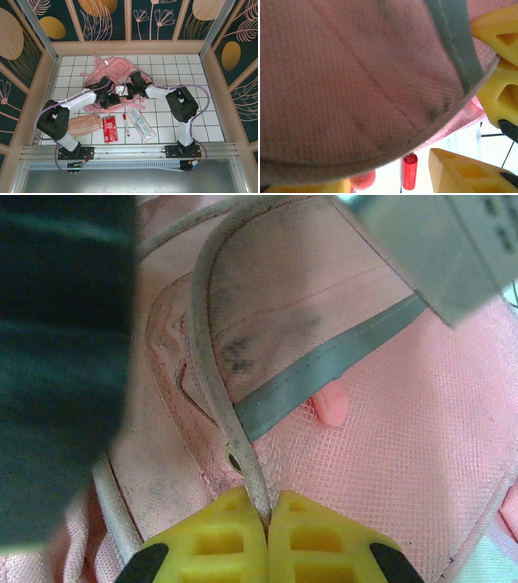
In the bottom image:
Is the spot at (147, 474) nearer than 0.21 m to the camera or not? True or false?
True
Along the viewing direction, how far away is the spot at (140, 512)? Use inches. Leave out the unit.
4.0
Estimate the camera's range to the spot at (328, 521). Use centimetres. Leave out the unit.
7.1
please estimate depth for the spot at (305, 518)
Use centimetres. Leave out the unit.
7.3
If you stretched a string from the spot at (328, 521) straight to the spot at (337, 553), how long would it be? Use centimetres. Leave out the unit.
1.0
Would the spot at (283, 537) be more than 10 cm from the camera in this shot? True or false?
False
